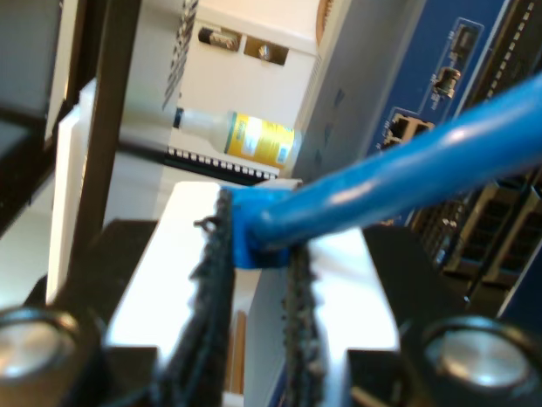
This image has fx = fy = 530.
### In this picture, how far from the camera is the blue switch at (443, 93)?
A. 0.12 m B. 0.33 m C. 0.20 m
B. 0.33 m

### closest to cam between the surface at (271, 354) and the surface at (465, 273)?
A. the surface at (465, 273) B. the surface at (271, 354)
A. the surface at (465, 273)

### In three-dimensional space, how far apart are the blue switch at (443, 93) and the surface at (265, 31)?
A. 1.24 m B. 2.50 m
B. 2.50 m

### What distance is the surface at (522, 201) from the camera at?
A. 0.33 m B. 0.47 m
A. 0.33 m

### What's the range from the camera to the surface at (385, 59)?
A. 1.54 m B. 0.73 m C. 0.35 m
C. 0.35 m

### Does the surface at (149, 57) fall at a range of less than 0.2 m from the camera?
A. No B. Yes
A. No

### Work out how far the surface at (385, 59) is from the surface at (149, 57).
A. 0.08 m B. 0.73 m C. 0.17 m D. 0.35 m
C. 0.17 m

